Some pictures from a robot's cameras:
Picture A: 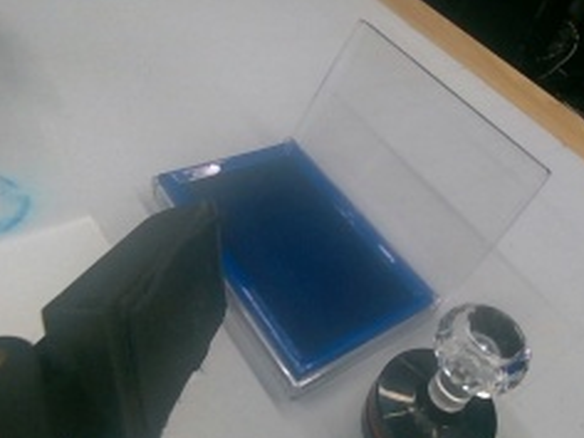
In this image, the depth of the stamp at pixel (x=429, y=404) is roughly 206 millimetres.
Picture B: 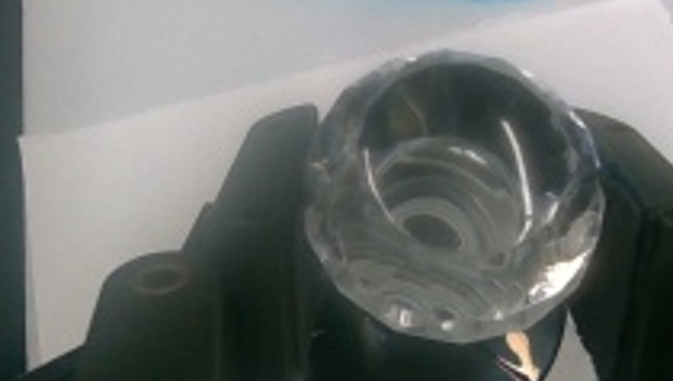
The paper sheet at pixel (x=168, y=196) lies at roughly 146 millimetres from the camera.
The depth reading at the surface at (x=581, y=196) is 84 millimetres.
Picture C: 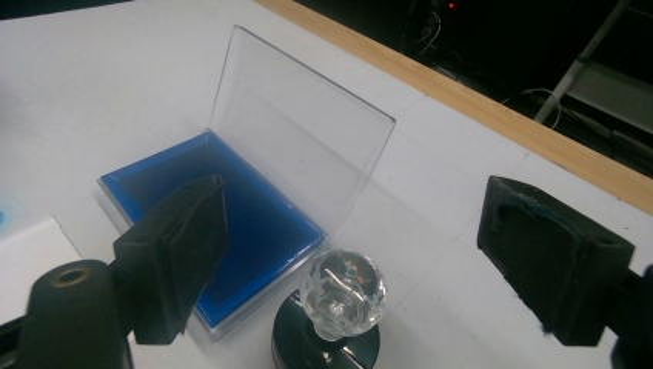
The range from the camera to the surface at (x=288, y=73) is 213 millimetres.
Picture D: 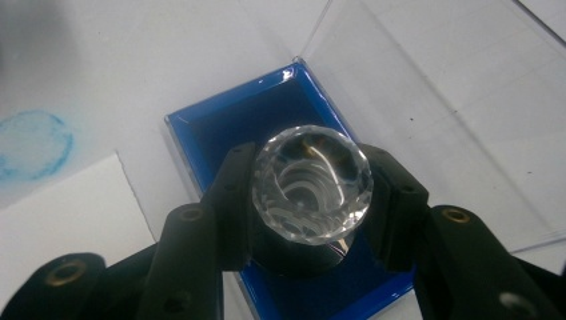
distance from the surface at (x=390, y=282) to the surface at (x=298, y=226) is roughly 75 millimetres
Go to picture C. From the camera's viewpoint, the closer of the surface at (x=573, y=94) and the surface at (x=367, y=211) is the surface at (x=367, y=211).
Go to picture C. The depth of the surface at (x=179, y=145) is 250 millimetres.
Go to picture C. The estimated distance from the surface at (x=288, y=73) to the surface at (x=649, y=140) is 1677 millimetres.
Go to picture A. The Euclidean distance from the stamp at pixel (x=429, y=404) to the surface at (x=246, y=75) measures 278 millimetres.
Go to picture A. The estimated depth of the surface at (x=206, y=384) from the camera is 231 millimetres.
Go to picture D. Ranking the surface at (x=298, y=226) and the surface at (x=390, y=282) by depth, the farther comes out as the surface at (x=390, y=282).
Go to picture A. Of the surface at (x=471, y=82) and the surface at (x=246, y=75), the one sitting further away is the surface at (x=471, y=82).
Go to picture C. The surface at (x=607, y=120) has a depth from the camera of 1364 millimetres.
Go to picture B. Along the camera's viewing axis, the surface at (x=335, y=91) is 154 millimetres out.
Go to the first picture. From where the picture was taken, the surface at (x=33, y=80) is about 354 millimetres away.
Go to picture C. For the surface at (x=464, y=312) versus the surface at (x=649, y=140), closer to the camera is the surface at (x=464, y=312).
